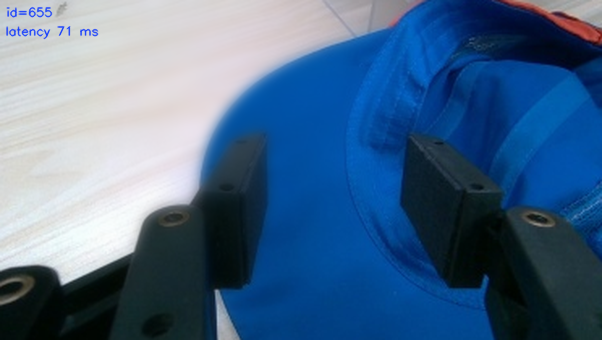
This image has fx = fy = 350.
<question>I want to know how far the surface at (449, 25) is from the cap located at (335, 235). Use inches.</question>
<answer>Approximately 4.8 inches</answer>
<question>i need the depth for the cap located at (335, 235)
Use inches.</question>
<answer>Approximately 6.2 inches</answer>
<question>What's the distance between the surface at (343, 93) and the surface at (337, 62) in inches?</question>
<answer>Approximately 0.6 inches</answer>
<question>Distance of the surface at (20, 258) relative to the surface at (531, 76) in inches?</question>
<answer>Approximately 9.7 inches</answer>
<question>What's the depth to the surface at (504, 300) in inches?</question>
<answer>Approximately 2.6 inches</answer>
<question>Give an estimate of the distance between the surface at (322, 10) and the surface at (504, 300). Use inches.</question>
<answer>Approximately 9.0 inches</answer>
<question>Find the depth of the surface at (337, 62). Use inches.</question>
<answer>Approximately 6.2 inches</answer>
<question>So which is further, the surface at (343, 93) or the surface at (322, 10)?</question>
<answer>The surface at (322, 10)</answer>
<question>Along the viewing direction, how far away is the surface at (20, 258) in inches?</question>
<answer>Approximately 6.3 inches</answer>
